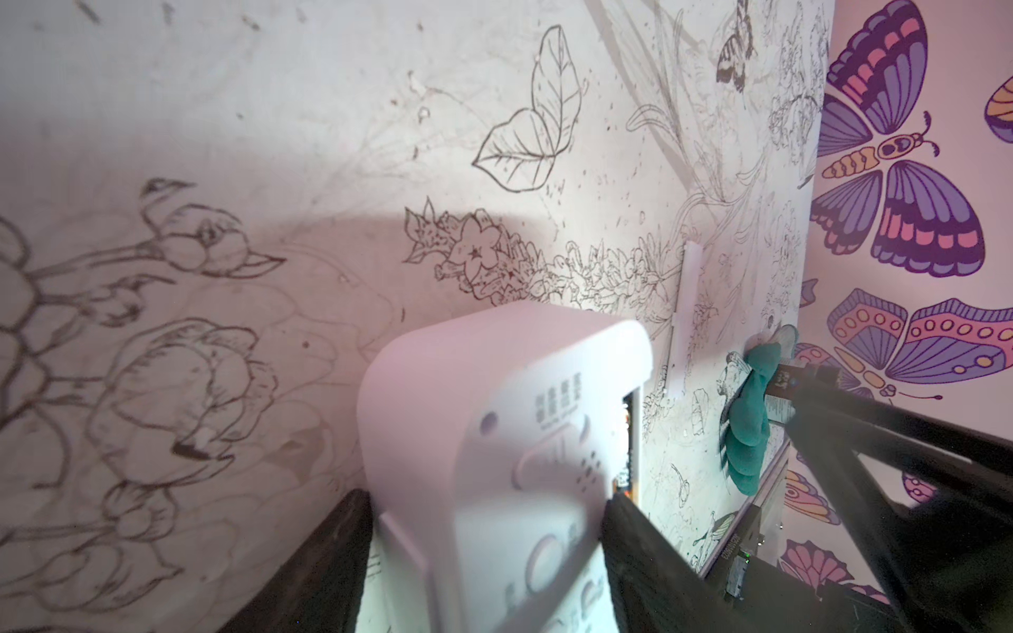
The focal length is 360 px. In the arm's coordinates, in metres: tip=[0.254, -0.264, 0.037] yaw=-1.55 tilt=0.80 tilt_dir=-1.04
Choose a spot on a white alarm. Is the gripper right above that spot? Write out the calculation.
White alarm: at (501, 396)
Spot straight below the gripper: (488, 511)
Offset right in the image ≈ -0.015 m, after correcting for the viewing angle (in raw pixels, the point is right of the landing spot)
Offset up in the image ≈ 0.038 m
Image right, in the arm's axes = (cos(yaw), sin(yaw)) = (cos(-1.55), sin(-1.55)) = (0.021, -1.000)
Image up, in the arm's axes = (-sin(yaw), cos(yaw)) = (1.000, 0.021)
Move = offset right × image right + offset up × image up = -0.015 × (0.021, -1.000) + 0.038 × (1.000, 0.021) = (0.038, 0.016) m
Goal = tip + move = (0.254, -0.264) + (0.038, 0.016) = (0.292, -0.248) m
Length of the move = √(0.038² + 0.016²) = 0.041 m
Lined up (within 0.02 m)? 0.041 ≥ 0.02, so no
